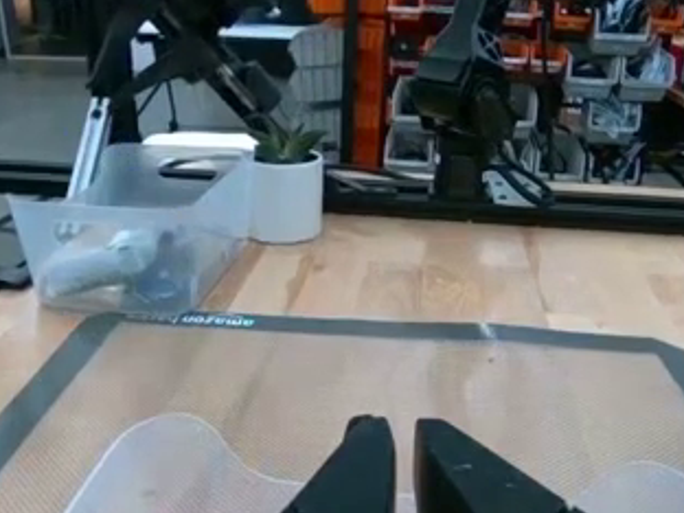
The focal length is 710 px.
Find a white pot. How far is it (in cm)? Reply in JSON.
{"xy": [283, 196], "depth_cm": 64.7}
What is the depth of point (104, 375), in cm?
44.7
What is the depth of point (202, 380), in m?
0.449
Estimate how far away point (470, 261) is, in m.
0.643
